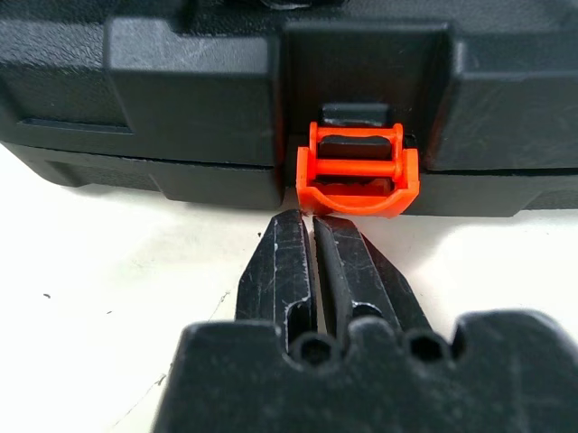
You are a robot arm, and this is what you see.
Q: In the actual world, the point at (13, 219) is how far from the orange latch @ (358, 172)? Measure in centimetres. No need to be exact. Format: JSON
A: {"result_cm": 12}
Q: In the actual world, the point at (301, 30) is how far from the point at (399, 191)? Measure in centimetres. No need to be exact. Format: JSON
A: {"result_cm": 4}
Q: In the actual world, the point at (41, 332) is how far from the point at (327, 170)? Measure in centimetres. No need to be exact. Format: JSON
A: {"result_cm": 10}
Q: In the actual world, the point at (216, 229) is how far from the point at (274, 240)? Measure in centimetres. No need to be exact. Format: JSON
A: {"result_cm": 4}
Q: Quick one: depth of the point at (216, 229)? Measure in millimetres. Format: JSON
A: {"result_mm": 117}
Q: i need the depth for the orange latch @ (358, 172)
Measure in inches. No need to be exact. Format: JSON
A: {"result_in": 3}
